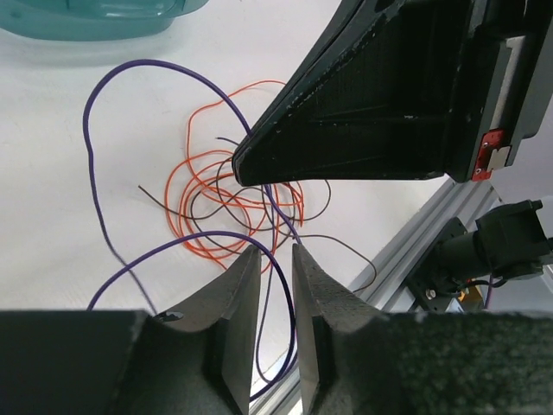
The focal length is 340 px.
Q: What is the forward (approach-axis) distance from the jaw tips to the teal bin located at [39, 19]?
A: Around 0.209 metres to go.
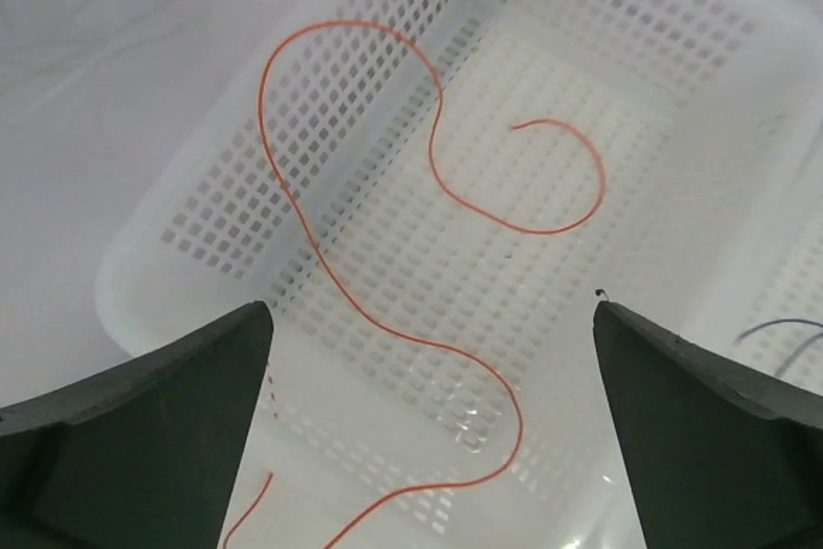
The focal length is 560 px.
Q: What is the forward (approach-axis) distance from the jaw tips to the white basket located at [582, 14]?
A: Around 0.280 metres to go.
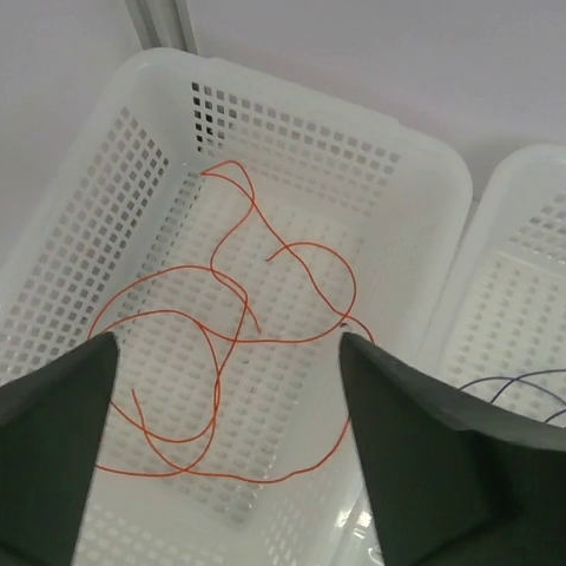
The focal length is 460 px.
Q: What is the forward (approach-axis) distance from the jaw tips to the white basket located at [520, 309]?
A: Around 0.143 metres to go.
